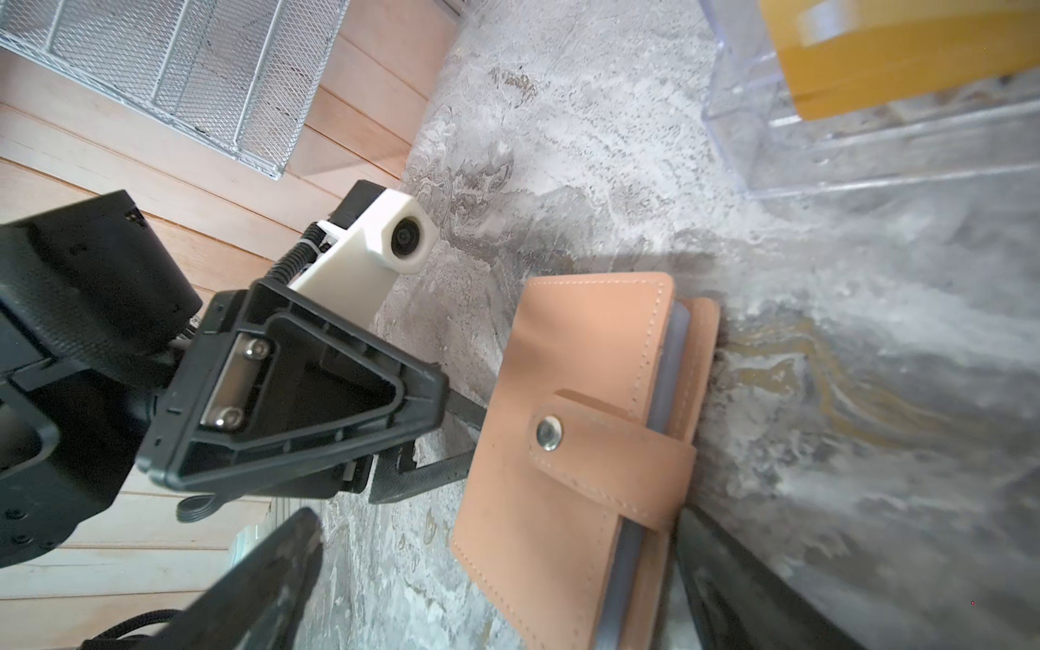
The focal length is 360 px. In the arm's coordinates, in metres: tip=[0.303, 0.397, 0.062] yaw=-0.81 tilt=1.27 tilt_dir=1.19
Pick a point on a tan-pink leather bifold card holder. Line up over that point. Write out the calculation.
Tan-pink leather bifold card holder: pixel (569, 439)
Going straight down, the gripper lands at: (545, 531)
Error right in the picture ≈ 0.020 m
Error up in the picture ≈ 0.018 m
Picture right, in the arm's axes = (cos(yaw), sin(yaw)) = (cos(-0.81), sin(-0.81)) = (0.689, -0.724)
Picture up, in the arm's axes = (-sin(yaw), cos(yaw)) = (0.724, 0.689)
Move = error right × picture right + error up × picture up = 0.020 × (0.689, -0.724) + 0.018 × (0.724, 0.689) = (0.027, -0.002) m
Goal = tip + move = (0.303, 0.397) + (0.027, -0.002) = (0.330, 0.395) m
Distance to move = √(0.027² + (-0.002)²) = 0.027 m
Lined up before moving (within 0.02 m)? 0.027 ≥ 0.02, so no
